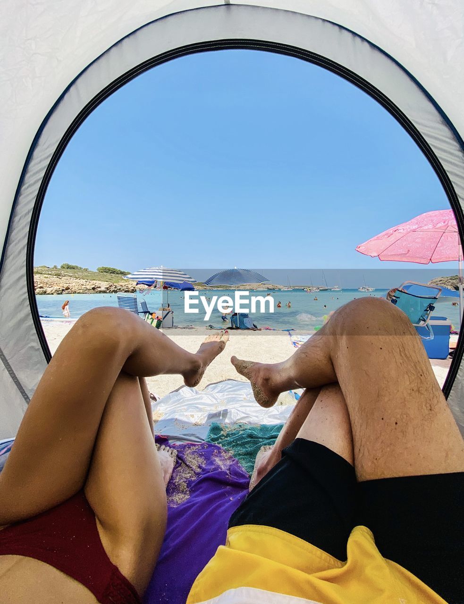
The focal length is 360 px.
[request] Please report the distance between the lens and point (385, 354). Give it in meters.
[reply] 1.39 m.
[request] Please report the distance between the lens and the blue cooler box at (438, 338). Give it in meters.
[reply] 4.59 m.
[request] Please report the distance between the lens and point (367, 474). Give it in meters.
[reply] 1.34 m.
[request] Please report the distance between the lens and point (309, 477). Give it in meters.
[reply] 1.34 m.
